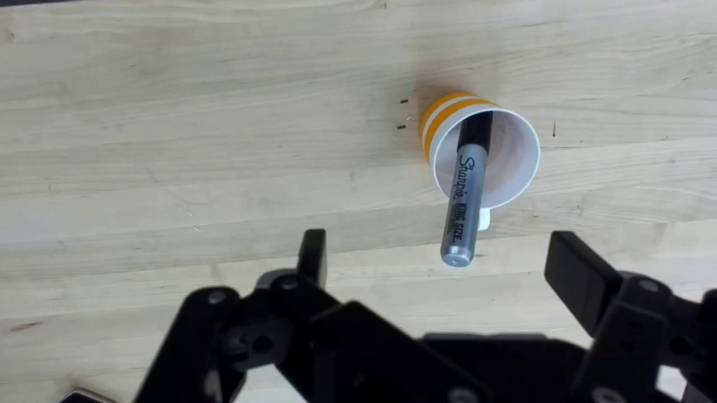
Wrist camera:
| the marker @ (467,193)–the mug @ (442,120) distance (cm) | 6 |
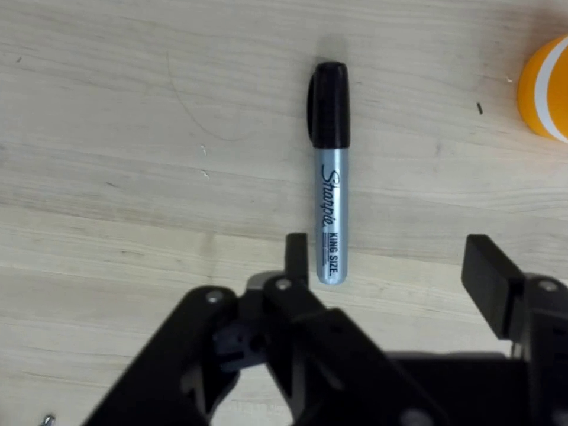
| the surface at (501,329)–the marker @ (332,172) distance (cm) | 15 |
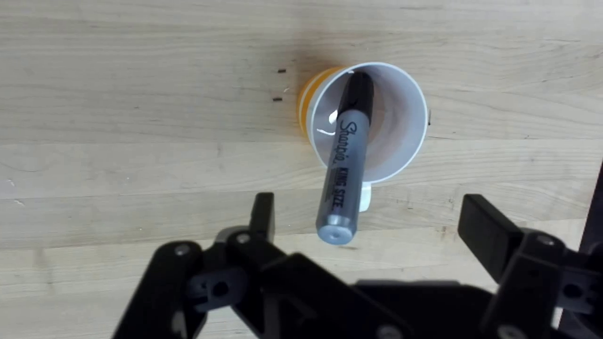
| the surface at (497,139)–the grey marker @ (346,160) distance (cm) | 20 |
